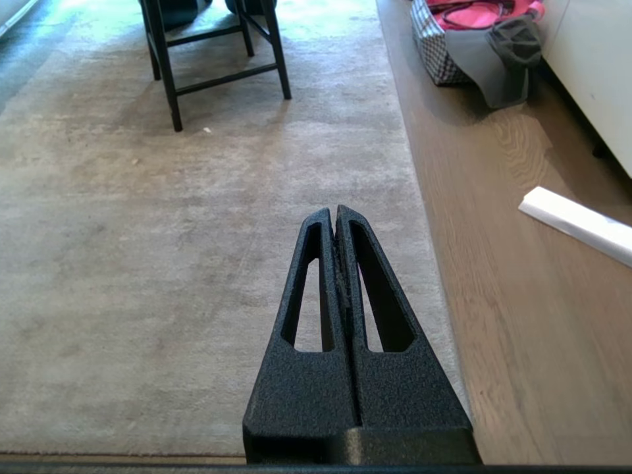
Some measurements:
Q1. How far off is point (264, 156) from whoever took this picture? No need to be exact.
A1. 129 centimetres.

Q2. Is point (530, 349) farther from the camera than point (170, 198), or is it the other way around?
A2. Point (170, 198).

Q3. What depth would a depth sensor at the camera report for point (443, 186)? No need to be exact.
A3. 119 centimetres.

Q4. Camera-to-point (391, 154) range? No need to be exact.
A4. 128 centimetres.

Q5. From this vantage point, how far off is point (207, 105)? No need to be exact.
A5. 149 centimetres.

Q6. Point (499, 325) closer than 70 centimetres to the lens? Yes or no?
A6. No.

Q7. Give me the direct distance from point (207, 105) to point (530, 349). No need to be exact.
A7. 122 centimetres.

